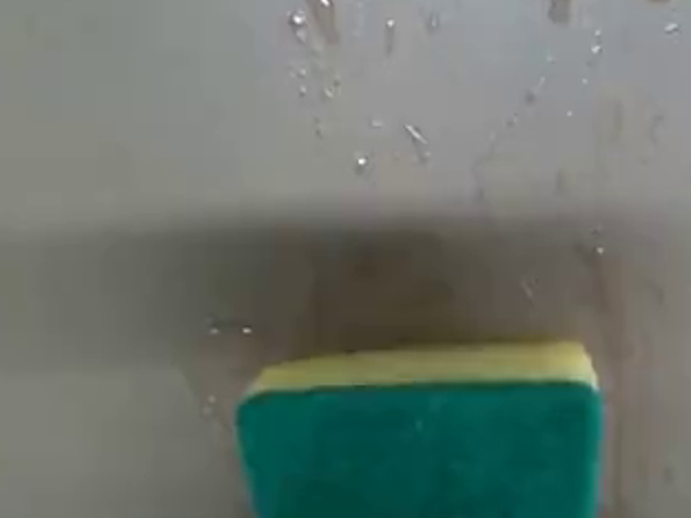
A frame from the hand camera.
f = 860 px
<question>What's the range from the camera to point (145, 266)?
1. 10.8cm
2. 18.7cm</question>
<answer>2</answer>
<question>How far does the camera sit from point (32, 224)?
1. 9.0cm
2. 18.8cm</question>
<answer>2</answer>
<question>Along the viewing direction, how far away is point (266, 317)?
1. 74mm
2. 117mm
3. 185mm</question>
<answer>3</answer>
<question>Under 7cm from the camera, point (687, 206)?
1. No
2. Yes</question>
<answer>1</answer>
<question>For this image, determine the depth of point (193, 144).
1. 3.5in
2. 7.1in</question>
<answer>2</answer>
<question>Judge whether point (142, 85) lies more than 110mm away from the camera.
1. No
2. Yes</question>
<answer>2</answer>
